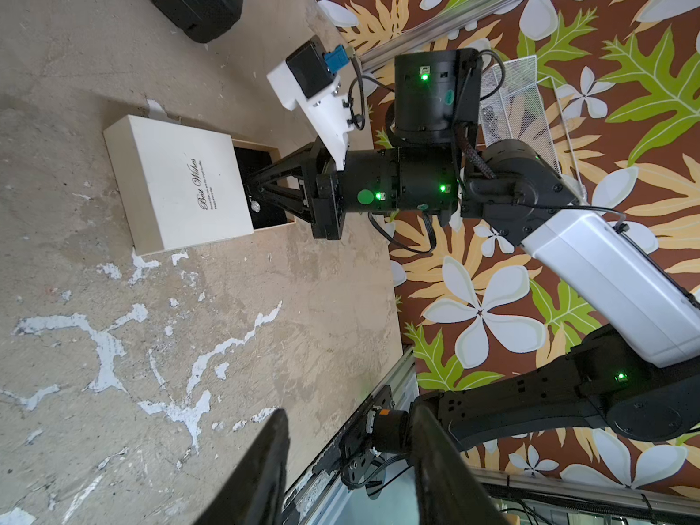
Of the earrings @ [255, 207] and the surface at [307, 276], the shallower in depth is the earrings @ [255, 207].
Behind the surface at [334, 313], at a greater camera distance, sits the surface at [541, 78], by 15.3 cm.
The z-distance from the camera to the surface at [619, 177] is 58.1 cm.
